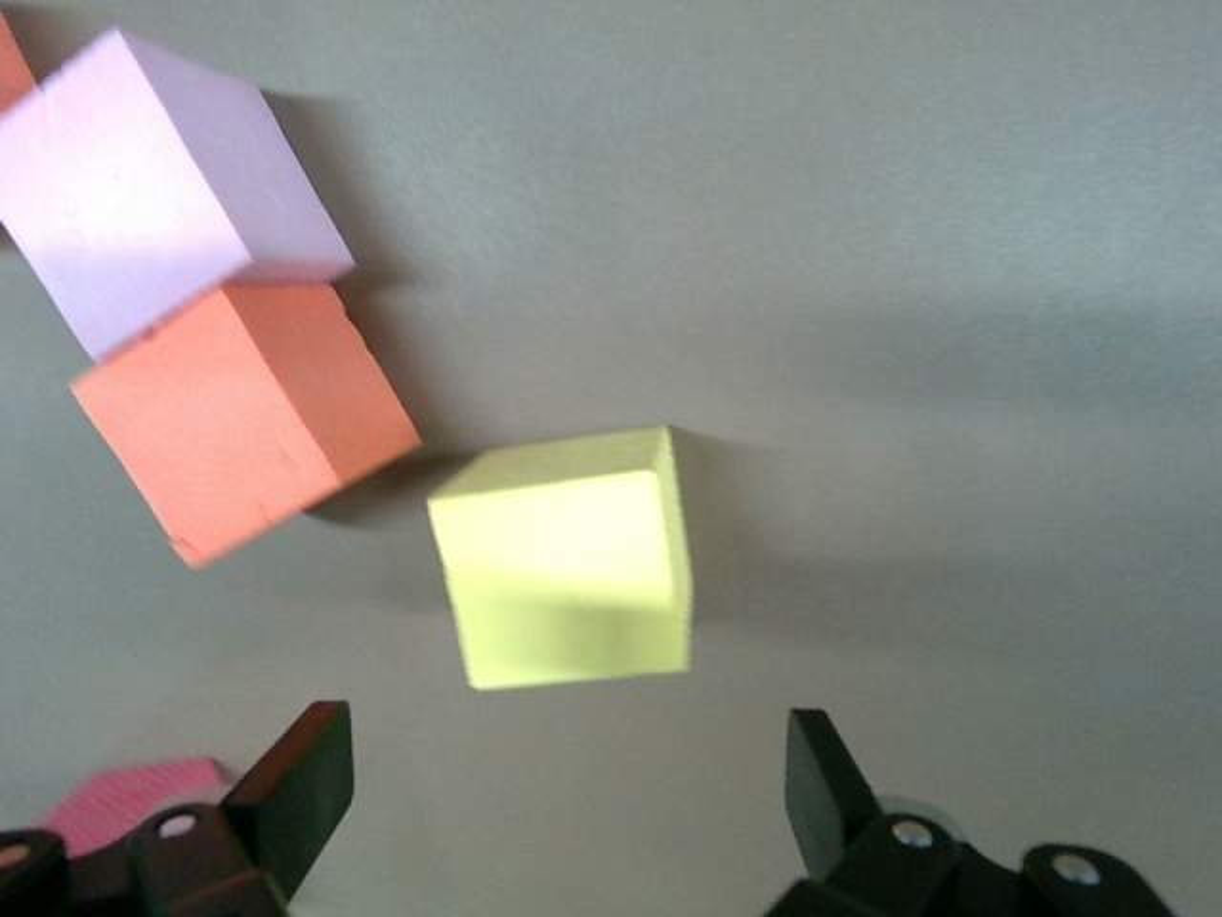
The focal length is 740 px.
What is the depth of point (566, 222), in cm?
23.8
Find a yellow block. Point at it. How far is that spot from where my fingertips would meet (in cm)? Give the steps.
Where the fingertips would meet: pixel (570, 746), depth ≈ 16.4 cm
Yellow block: pixel (568, 558), depth ≈ 20.3 cm
Ahead = object depth − fingertip depth = 20.3 − 16.4 = 3.9 cm
Right of the fingertips ≈ -0.3 cm
Down from the fingertips ≈ -3.7 cm
Straight-line distance = √(ahead² + right² + down²) = √(3.9² + (-0.3)² + (-3.7)²) = 5.4 cm
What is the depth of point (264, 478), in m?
0.208
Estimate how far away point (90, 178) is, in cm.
19.3
